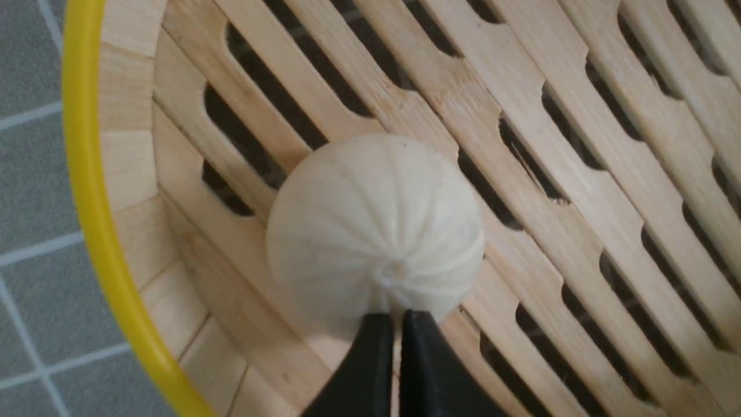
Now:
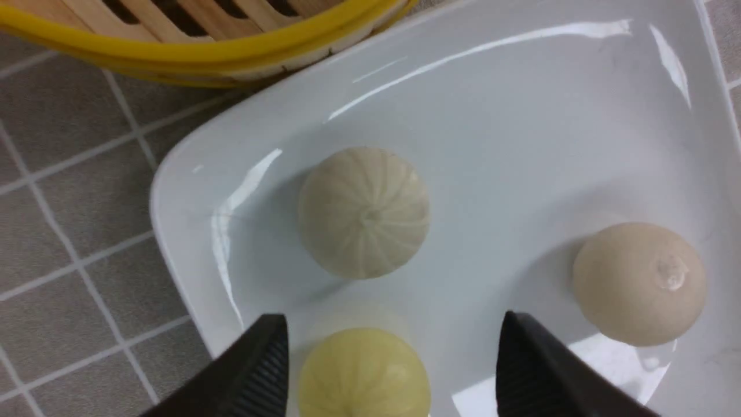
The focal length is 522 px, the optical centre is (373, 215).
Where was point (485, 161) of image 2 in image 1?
out of view
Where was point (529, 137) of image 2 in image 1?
out of view
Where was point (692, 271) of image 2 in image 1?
out of view
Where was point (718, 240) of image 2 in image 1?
out of view
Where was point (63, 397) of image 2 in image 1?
out of view
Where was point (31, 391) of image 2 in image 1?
out of view
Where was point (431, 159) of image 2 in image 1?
out of view
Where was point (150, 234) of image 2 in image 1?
out of view
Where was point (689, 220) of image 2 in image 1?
out of view
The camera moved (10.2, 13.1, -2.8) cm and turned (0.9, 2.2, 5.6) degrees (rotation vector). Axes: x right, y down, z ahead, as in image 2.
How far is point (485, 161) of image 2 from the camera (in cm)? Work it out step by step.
Same point in image 1: out of view, so can't triangulate
Depth by eye ≈ 22.7 cm
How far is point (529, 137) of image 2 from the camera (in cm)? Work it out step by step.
Same point in image 1: out of view, so can't triangulate
Depth by eye ≈ 22.9 cm
